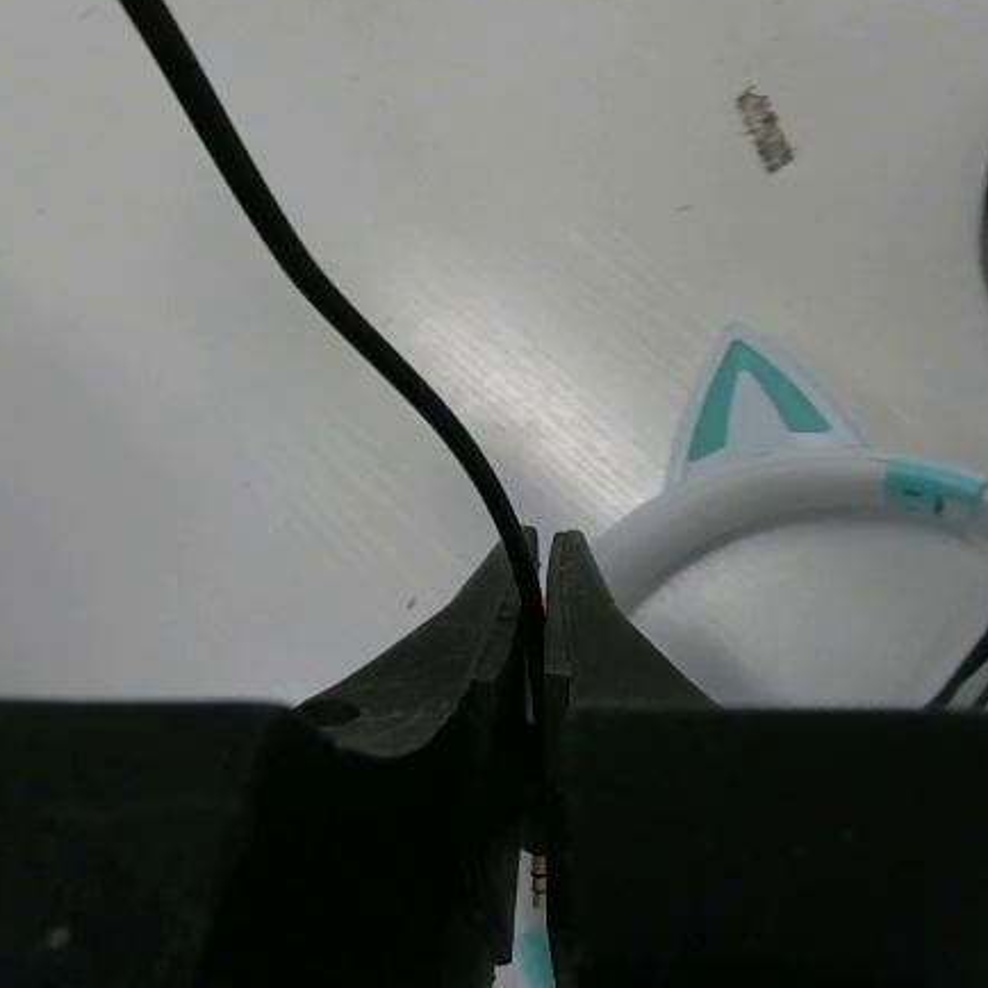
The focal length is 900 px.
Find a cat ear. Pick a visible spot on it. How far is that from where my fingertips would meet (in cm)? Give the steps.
Where the fingertips would meet: pixel (544, 550), depth ≈ 14.9 cm
Cat ear: pixel (754, 408), depth ≈ 24.1 cm
Ahead = object depth − fingertip depth = 24.1 − 14.9 = 9.2 cm
Right of the fingertips ≈ 5.3 cm
Down from the fingertips ≈ -2.6 cm
Straight-line distance = √(ahead² + right² + down²) = √(9.2² + 5.3² + (-2.6)²) = 10.9 cm
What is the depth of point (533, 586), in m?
0.114
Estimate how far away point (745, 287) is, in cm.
27.4
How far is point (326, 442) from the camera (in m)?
0.291
